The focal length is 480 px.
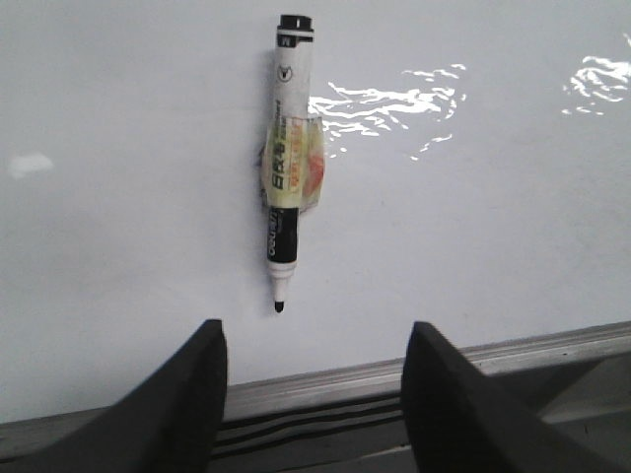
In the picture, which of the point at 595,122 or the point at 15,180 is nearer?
the point at 15,180

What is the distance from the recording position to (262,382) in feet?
0.880

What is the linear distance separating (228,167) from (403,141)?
0.086 m

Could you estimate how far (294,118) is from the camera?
0.663 ft

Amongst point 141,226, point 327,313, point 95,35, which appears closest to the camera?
point 95,35

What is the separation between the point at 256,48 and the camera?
0.218 meters

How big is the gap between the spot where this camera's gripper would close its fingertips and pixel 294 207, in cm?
10.7

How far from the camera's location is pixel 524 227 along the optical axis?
25.9 cm

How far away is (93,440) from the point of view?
2.60 inches

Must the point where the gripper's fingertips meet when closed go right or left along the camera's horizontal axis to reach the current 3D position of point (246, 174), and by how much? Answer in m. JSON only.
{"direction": "left", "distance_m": 0.033}

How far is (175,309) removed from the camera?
25.1cm

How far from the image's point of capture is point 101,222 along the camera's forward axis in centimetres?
23.4

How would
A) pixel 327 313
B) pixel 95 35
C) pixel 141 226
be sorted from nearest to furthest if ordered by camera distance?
1. pixel 95 35
2. pixel 141 226
3. pixel 327 313

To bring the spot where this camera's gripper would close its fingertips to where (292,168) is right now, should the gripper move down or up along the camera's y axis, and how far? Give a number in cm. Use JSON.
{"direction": "up", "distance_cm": 5.4}

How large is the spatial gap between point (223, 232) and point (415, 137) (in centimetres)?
10.6

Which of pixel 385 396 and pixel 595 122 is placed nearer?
pixel 595 122

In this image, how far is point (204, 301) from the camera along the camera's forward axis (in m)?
0.251

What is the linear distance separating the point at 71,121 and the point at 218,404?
0.166 metres

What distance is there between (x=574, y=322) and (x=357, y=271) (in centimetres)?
13.2

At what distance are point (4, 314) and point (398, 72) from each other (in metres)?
0.225

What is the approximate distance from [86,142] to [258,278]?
0.339 feet

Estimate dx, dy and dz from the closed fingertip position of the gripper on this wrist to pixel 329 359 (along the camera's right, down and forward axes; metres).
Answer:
(0.008, 0.046, 0.153)

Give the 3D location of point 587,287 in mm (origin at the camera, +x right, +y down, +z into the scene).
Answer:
(151, 39, 274)

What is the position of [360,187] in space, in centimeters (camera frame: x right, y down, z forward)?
(2.2, -1.5, 24.2)

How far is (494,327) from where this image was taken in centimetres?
27.5

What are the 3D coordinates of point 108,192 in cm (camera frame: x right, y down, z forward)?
(-9.7, -1.1, 23.0)
